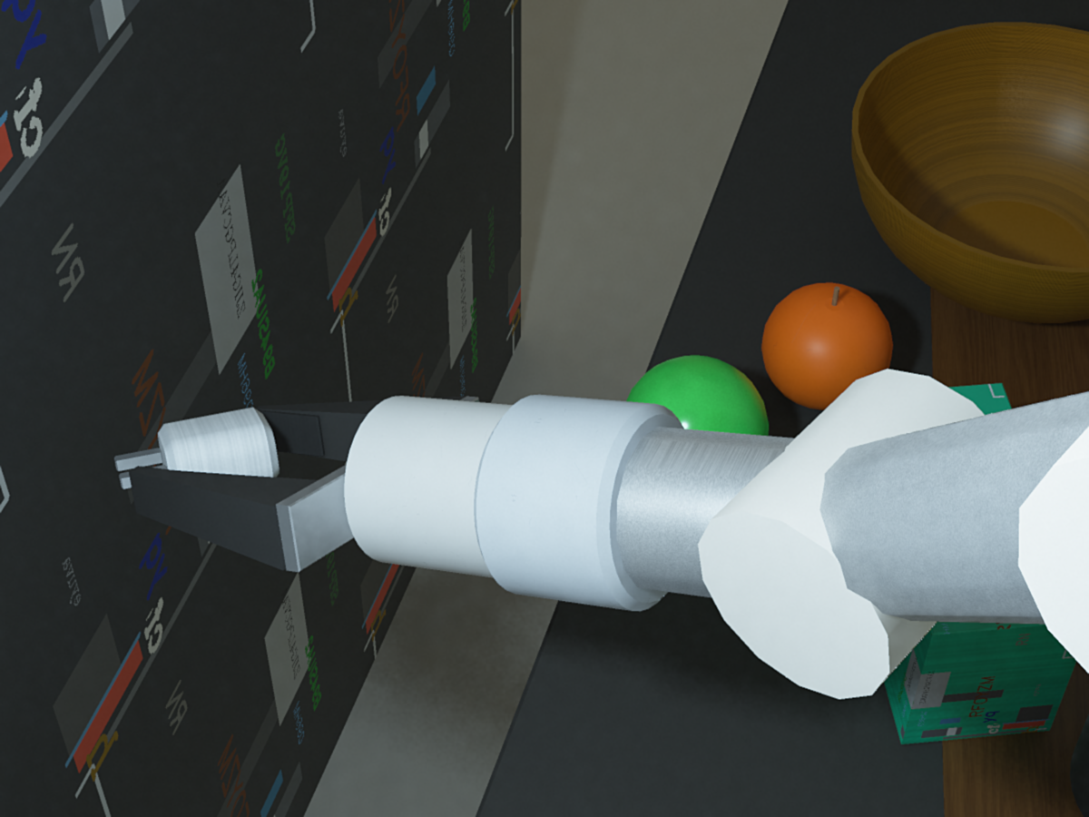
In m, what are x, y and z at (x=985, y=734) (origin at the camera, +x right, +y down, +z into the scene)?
(0.182, 0.135, 0.777)

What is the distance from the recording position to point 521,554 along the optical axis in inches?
23.22

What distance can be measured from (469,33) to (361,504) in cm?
83.1

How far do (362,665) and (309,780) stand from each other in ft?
0.366

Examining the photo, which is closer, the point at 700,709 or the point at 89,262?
the point at 700,709

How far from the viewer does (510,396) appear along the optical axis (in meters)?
1.752

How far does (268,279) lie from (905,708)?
1.646ft

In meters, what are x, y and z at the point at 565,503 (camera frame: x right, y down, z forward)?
(0.007, 0.029, 0.576)

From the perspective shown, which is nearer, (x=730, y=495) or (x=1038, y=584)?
(x=1038, y=584)

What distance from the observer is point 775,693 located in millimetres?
793

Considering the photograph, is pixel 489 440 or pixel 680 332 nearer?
pixel 489 440

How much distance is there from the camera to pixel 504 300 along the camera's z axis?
1.701 meters

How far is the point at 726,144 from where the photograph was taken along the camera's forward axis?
199.7 centimetres

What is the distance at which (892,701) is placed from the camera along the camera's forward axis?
784 millimetres

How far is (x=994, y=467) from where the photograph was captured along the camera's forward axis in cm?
41.8

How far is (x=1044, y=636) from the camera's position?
72.8cm

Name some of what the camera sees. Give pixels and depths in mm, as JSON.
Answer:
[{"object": "plug", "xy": [210, 447], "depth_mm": 680}]

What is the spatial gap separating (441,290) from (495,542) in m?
0.905
